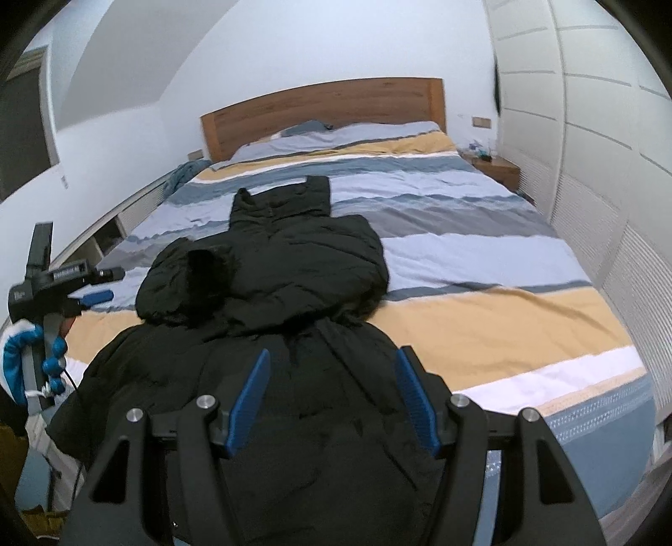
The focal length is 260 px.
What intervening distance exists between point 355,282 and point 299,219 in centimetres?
33.6

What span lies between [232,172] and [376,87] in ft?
3.723

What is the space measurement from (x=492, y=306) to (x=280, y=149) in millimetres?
1558

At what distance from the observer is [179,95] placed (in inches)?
57.63

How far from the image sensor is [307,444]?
207 mm

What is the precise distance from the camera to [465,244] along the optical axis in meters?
0.504

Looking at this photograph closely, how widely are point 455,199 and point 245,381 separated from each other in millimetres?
786

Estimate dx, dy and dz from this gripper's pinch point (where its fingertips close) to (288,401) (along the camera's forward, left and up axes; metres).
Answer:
(0.116, 0.047, -0.087)

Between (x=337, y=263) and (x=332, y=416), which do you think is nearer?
(x=332, y=416)

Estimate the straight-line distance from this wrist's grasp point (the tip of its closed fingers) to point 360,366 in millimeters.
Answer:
157

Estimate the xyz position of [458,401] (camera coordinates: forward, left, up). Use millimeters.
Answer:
(71, -41, -39)

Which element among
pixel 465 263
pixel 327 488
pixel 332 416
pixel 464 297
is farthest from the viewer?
pixel 465 263

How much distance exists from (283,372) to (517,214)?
2.427ft

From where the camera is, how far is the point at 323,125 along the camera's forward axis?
1.567 m

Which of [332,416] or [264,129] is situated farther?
[264,129]

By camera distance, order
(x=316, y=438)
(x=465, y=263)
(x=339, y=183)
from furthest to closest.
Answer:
(x=339, y=183)
(x=465, y=263)
(x=316, y=438)

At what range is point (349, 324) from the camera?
0.351 metres

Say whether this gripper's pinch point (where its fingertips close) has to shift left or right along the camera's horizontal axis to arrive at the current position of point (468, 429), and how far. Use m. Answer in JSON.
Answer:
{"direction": "right", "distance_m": 0.038}

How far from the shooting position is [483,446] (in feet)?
0.167

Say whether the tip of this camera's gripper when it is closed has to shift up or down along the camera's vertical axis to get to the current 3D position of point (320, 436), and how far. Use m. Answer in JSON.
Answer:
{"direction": "down", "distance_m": 0.112}

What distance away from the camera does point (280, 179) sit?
1.099m

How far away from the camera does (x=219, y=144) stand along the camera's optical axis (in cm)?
172.7

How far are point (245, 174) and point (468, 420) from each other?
1.520 m

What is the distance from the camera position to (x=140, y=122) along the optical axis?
53.99 inches

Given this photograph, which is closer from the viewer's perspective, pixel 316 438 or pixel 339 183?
pixel 316 438

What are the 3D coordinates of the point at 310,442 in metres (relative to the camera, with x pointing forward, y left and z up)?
(0.209, 0.021, -0.151)

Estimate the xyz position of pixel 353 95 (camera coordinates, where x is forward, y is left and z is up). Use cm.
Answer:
(143.8, -14.7, 129.5)
